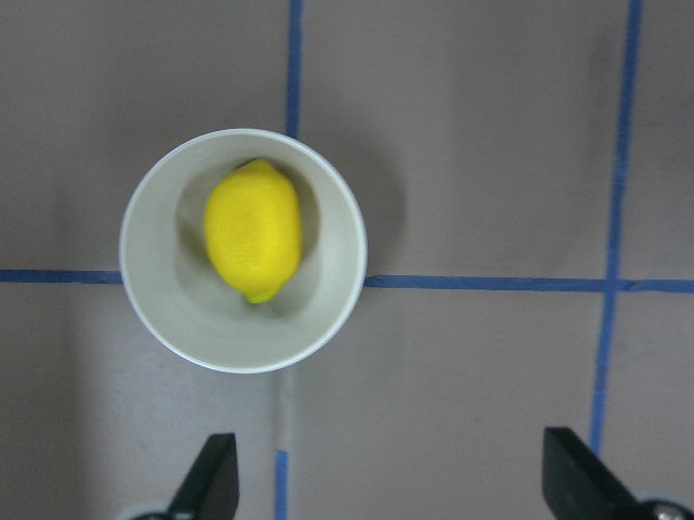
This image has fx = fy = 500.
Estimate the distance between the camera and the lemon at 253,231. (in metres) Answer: approximately 0.32 m
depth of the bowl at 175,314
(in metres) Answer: approximately 0.34 m
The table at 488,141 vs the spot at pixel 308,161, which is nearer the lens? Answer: the spot at pixel 308,161
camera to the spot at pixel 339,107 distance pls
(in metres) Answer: approximately 0.37 m
